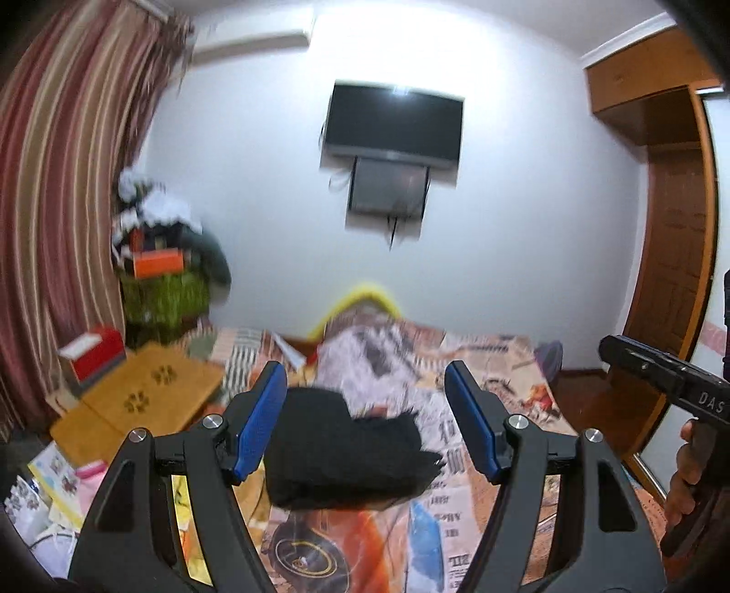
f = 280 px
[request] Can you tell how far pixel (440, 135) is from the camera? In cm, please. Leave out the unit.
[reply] 128.3
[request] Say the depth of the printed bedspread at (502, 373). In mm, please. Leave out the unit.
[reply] 789
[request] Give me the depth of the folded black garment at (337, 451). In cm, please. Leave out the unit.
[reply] 39.7
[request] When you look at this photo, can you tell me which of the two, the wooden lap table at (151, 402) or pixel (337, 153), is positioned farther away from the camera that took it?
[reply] pixel (337, 153)
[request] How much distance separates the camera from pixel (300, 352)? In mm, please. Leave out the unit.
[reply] 1018
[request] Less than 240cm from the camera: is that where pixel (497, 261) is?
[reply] Yes.
